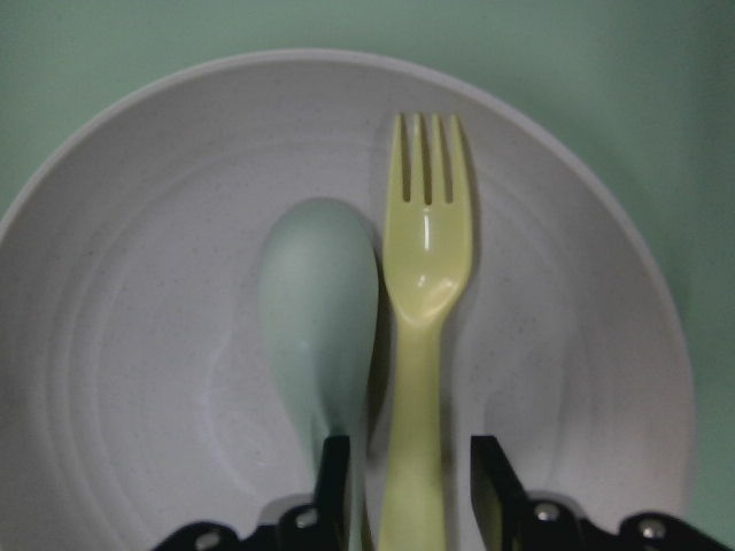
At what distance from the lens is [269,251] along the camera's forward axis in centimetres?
15.2

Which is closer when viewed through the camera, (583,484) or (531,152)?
(531,152)

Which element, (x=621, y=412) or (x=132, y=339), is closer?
(x=621, y=412)

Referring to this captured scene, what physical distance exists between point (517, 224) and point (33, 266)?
0.450ft

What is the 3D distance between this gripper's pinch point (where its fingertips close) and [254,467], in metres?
0.05

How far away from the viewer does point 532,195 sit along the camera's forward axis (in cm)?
14.1

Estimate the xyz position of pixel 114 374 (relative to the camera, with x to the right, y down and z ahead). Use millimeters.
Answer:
(-80, 31, 167)

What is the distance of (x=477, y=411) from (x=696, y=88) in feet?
0.37

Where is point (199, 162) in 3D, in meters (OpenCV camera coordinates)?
(-0.049, -0.033, 0.153)

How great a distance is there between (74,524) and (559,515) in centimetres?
14.3

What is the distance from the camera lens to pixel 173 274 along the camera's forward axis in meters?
0.16

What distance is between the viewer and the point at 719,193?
0.15 meters

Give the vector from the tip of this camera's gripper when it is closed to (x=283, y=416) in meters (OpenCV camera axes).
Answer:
(-0.039, -0.014, 0.007)

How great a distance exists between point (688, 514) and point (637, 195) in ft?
0.33

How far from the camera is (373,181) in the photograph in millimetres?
154

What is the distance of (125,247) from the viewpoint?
161 millimetres

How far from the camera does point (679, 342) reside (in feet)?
0.42

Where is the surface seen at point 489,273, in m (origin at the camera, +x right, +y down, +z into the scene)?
(0.035, -0.001, 0.155)

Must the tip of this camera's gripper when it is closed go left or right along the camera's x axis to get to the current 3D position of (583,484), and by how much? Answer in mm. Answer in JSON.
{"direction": "right", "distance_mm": 51}

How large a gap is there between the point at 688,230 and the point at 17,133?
207mm

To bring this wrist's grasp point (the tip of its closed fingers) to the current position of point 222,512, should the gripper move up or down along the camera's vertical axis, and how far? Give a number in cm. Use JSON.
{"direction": "down", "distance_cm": 1.9}

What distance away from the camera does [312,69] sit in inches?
5.23

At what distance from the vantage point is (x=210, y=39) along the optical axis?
0.524ft

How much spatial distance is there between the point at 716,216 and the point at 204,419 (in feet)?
0.54

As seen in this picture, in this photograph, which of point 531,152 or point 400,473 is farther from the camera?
point 400,473
